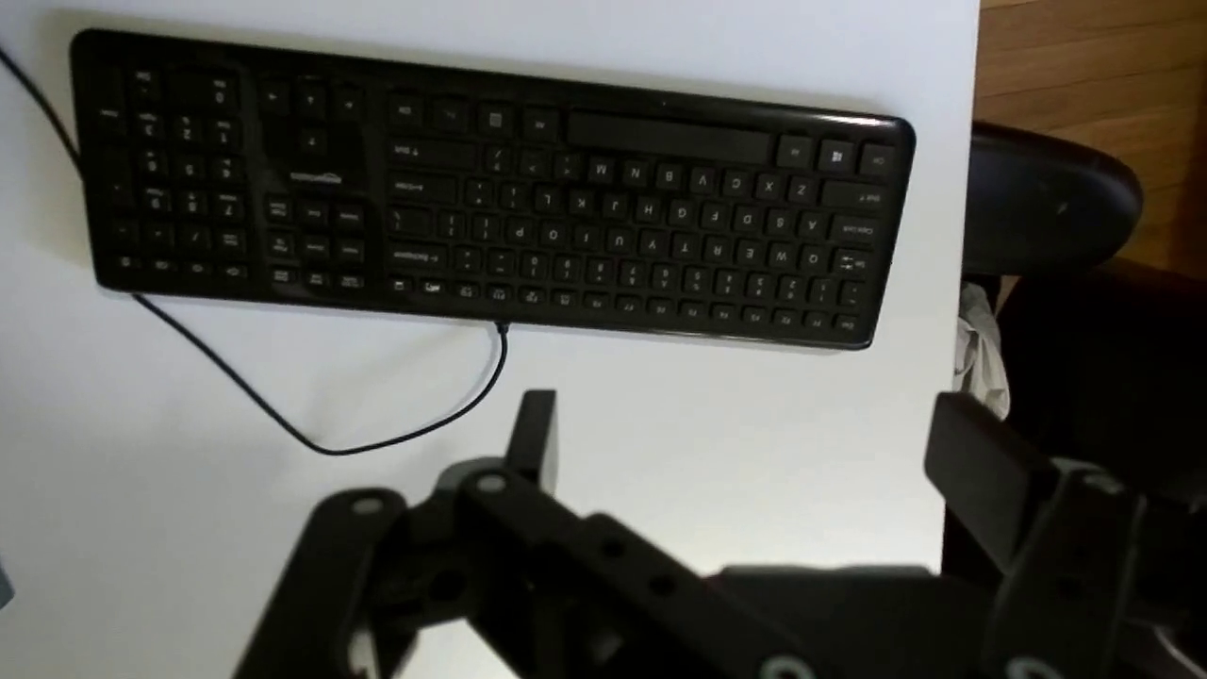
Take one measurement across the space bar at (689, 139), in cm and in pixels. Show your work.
Actual span ≈ 11.1 cm
Edge pixels: (568, 126), (770, 149)
Span in pixels = √((770 − 568)² + (149 − 126)²) = 203 px
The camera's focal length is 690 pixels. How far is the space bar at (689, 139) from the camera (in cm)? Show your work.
Distance = focal length × actual span ÷ span in pixels = 690 × 11.1 ÷ 203 = 37.7 cm
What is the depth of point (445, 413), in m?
0.46
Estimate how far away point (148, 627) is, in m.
0.52
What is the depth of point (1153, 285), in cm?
57.8
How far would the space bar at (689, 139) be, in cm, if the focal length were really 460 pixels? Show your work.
Distance = focal length × actual span ÷ span in pixels = 460 × 11.1 ÷ 203 = 25.2 cm
